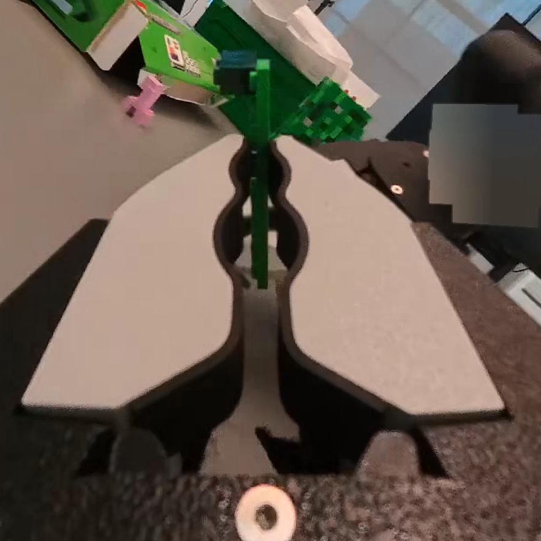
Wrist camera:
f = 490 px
(1) i need the depth for the surface at (476,401)
Solution: About 70 mm from the camera.
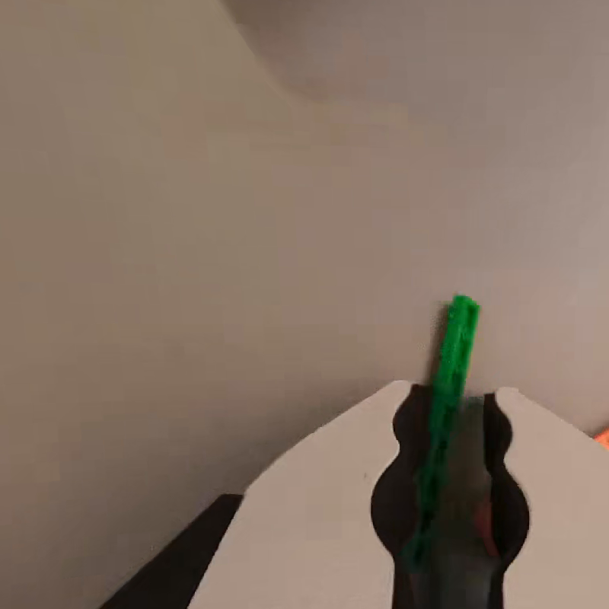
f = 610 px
(2) i need the depth for the surface at (323,178)
Solution: About 154 mm from the camera.
